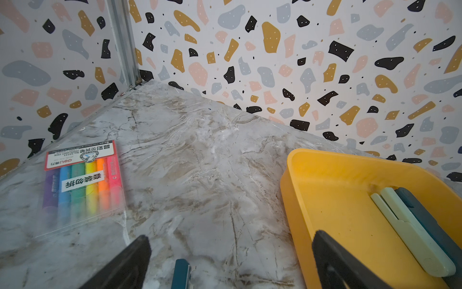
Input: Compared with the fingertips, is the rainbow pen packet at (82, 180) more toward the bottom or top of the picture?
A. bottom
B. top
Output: B
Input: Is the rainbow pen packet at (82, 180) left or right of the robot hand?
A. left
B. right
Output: A
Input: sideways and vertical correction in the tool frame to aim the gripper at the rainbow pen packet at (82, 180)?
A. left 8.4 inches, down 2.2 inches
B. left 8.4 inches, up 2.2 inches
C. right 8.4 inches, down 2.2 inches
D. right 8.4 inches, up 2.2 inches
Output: A
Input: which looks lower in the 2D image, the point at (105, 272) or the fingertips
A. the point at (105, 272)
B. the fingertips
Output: A
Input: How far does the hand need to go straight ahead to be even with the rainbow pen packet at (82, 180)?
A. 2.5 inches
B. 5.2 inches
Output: B
